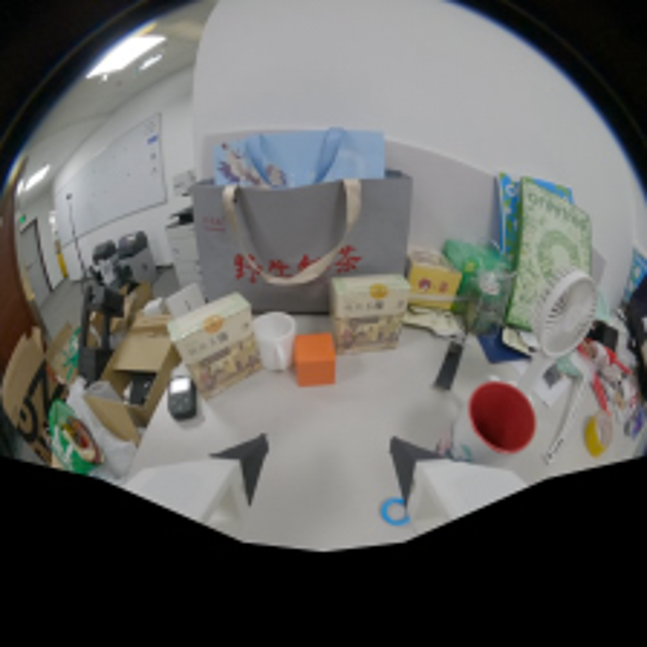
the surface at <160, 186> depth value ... 1978 mm
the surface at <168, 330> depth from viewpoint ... 249 mm
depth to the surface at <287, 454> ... 247 mm
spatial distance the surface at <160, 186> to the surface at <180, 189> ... 814 mm
